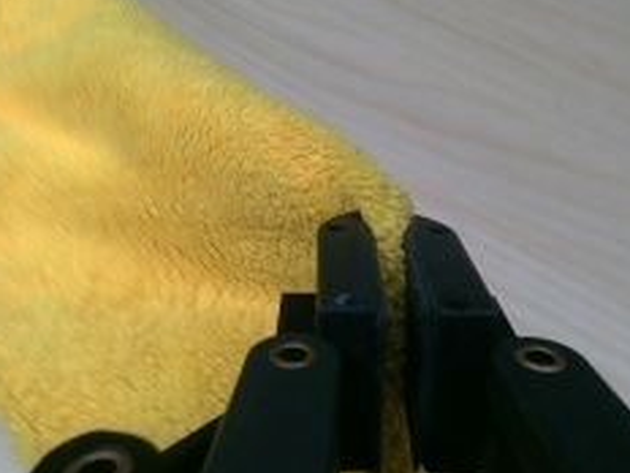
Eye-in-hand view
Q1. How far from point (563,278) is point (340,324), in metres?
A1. about 0.143 m

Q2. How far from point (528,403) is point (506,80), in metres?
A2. about 0.207 m

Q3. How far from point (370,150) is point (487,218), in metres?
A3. about 0.051 m

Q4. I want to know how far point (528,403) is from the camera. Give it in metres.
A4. about 0.063 m

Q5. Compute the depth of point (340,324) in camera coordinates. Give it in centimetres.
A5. about 7.6 cm

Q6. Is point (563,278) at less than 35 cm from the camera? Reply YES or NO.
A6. YES

